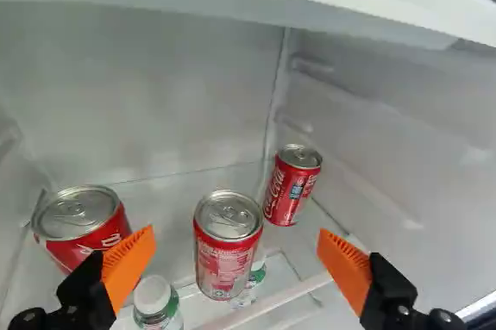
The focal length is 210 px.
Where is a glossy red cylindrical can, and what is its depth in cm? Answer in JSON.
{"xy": [222, 261], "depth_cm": 15.7}
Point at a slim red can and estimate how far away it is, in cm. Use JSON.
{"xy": [292, 187], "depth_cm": 24.5}
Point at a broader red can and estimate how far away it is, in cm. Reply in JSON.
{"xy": [79, 221], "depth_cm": 14.1}
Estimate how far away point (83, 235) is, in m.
0.14
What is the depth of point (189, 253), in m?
0.42
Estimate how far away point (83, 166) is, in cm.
30.1
